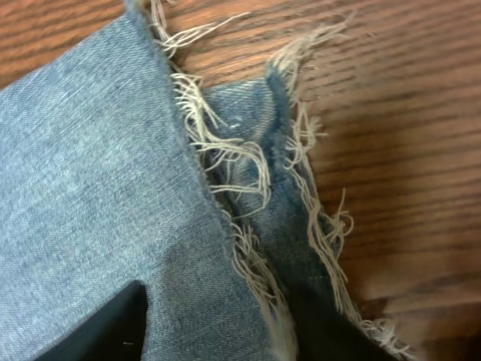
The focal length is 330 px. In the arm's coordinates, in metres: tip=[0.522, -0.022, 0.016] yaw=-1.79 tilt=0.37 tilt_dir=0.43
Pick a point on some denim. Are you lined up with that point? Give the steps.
Denim: at (60, 206)
Going straight down, the gripper lands at: (225, 279)
Error right in the image: about -0.067 m
Error up in the image: about 0.020 m
Image right, in the arm's axes = (cos(yaw), sin(yaw)) = (cos(-1.79), sin(-1.79)) = (-0.217, -0.976)
Image up, in the arm's axes = (-sin(yaw), cos(yaw)) = (0.976, -0.217)
Move = error right * image right + error up * image up = -0.067 * (-0.217, -0.976) + 0.020 * (0.976, -0.217) = (0.034, 0.061) m
Goal = tip + move = (0.522, -0.022) + (0.034, 0.061) = (0.556, 0.039) m
Distance to move = sqrt(0.034^2 + 0.061^2) = 0.070 m
Lined up (within 0.02 m)? 0.070 >= 0.02, so no
